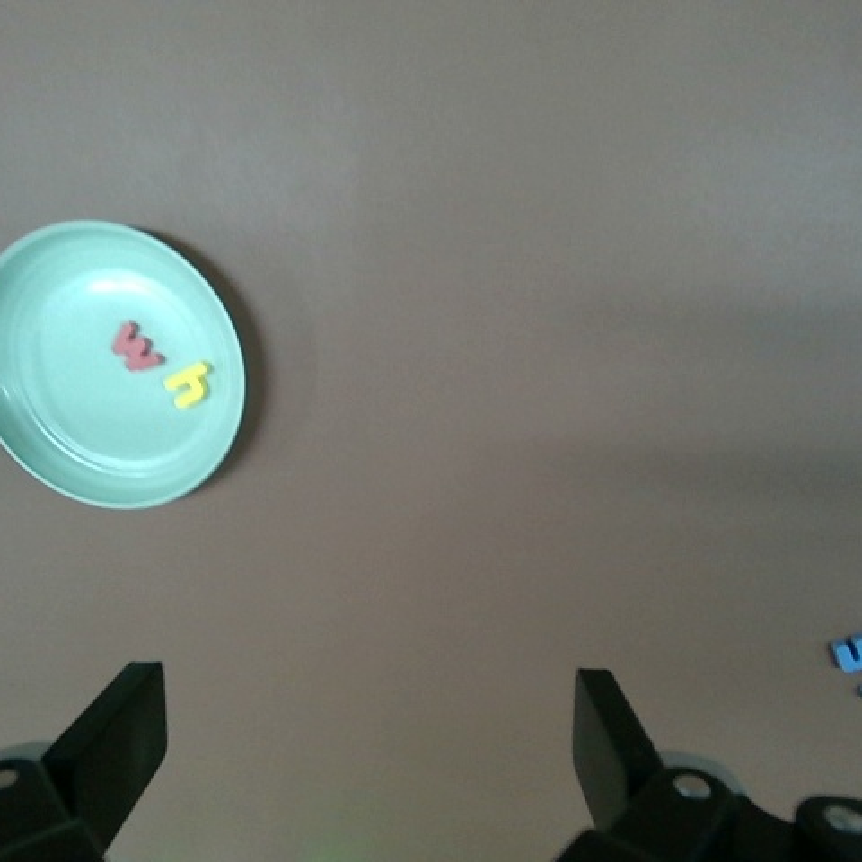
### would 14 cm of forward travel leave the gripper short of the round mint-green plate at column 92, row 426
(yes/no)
yes

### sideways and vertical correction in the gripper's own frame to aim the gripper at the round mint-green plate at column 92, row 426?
It's 22.8 cm left and 4.1 cm up in the gripper's frame.

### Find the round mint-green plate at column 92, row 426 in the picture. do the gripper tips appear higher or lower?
The gripper tips are lower in the picture.

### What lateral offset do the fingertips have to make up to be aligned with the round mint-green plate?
Best guess: 22.8 cm left.

